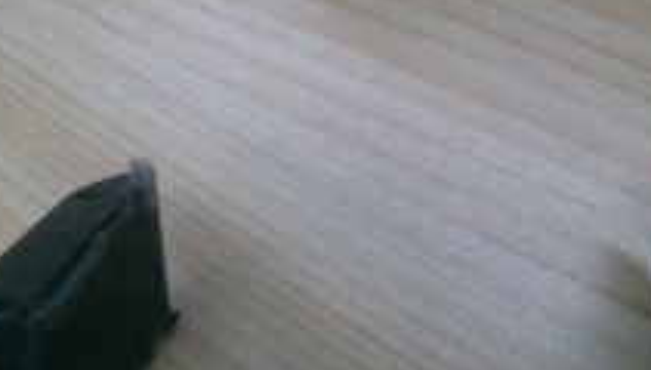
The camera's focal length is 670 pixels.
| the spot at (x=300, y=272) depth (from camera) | 4.3 inches |
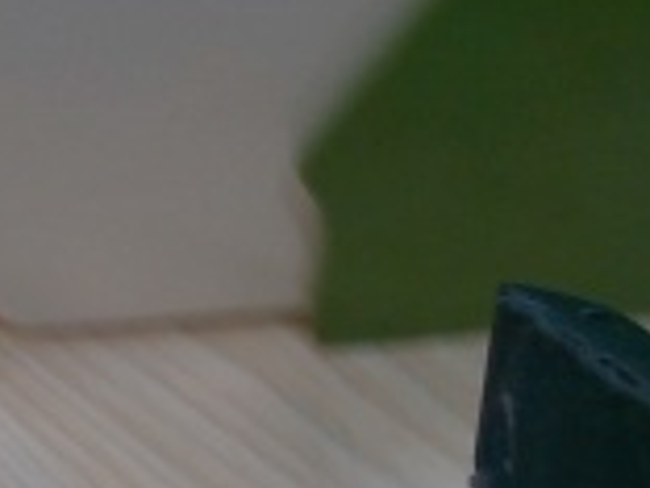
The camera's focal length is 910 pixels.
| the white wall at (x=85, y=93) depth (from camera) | 5.8 inches |
